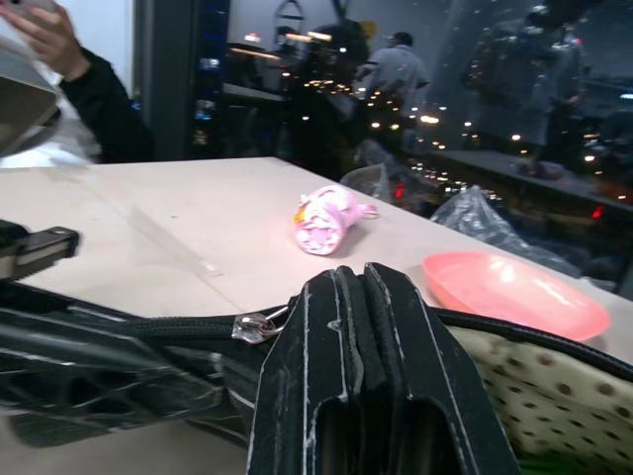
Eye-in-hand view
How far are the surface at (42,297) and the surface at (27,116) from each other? 0.054m
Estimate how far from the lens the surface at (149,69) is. 1.051m
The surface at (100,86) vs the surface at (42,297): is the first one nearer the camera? no
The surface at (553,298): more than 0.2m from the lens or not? yes
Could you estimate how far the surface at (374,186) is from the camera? 0.909m
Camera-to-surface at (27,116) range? 0.113m
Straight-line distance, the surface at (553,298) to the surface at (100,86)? 0.859m
